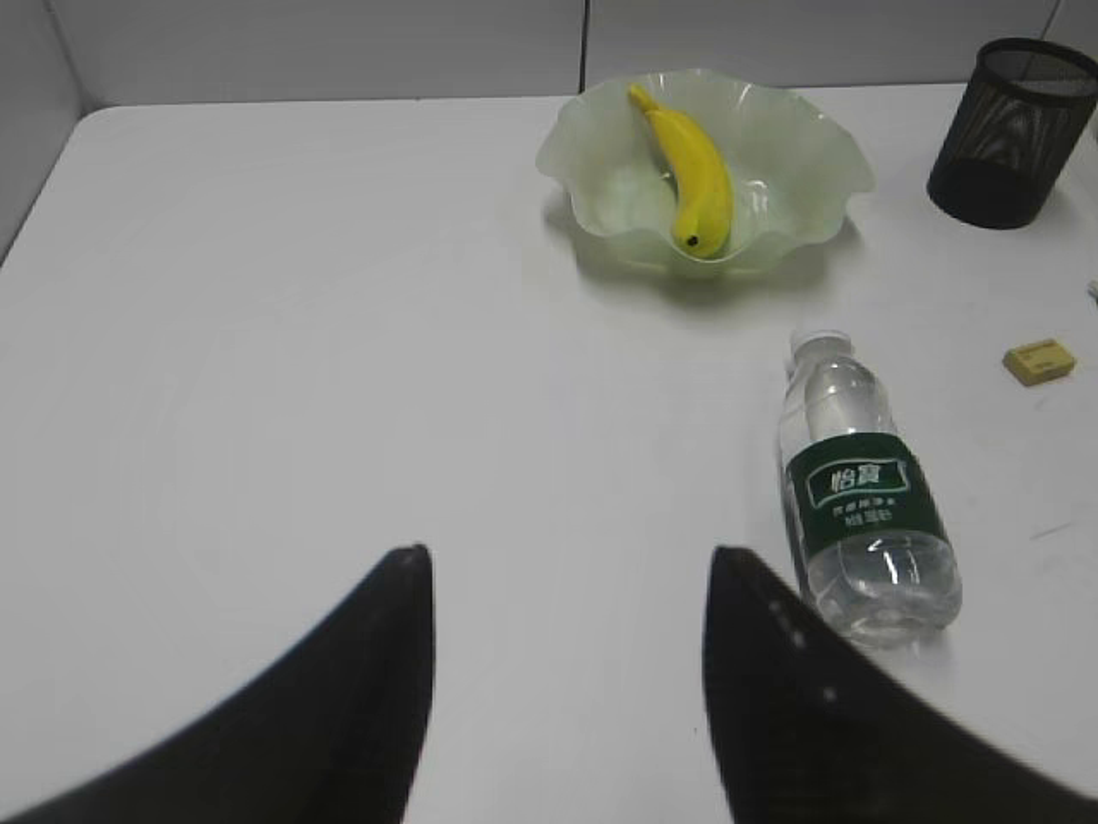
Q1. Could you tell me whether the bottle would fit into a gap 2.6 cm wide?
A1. No

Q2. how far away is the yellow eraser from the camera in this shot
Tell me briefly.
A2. 48.6 cm.

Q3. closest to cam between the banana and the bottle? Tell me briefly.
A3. The bottle, I think.

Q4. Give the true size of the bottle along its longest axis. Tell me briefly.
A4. Roughly 16.4 cm at its longest.

